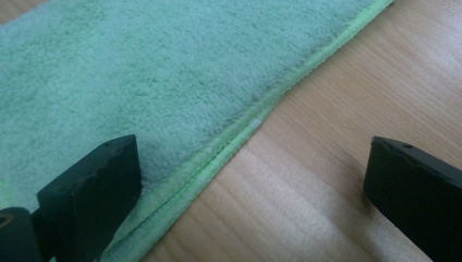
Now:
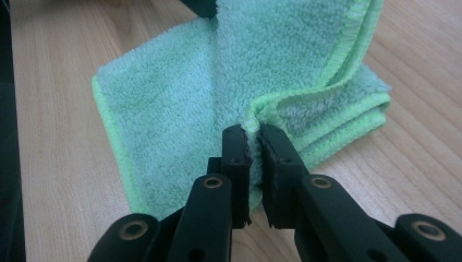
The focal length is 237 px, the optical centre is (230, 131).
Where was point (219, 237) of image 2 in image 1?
on the gripper
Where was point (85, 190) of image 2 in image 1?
out of view
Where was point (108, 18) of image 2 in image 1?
out of view
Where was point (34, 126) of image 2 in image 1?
out of view
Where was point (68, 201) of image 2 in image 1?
out of view
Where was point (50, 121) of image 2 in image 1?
out of view
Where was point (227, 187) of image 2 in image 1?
on the gripper
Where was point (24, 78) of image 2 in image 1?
out of view
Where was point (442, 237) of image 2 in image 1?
on the gripper
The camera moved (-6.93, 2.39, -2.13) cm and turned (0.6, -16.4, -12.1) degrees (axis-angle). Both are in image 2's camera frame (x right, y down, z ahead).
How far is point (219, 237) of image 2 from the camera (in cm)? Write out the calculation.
Same point in image 1: it moves with the camera, so can't triangulate
Depth: about 5.3 cm
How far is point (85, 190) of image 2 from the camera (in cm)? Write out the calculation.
Same point in image 1: out of view, so can't triangulate
Depth: about 13.5 cm
